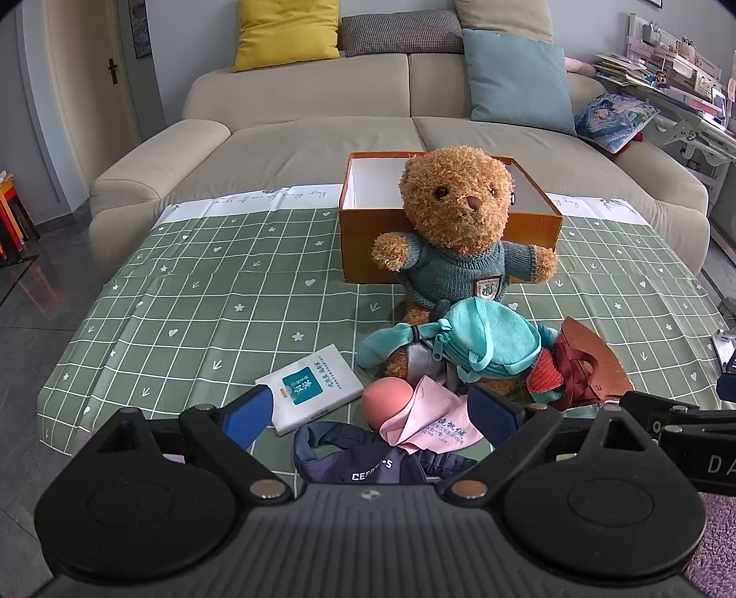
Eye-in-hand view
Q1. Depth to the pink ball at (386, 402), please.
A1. 11.7 inches

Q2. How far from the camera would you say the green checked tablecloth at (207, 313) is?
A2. 17.6 inches

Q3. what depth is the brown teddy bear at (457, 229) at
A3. 12.2 inches

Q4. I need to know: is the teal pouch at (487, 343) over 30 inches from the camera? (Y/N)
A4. N

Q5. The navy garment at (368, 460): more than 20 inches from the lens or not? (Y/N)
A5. N

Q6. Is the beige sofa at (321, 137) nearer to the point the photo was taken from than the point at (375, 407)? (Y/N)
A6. N

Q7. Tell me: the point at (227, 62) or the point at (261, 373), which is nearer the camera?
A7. the point at (261, 373)

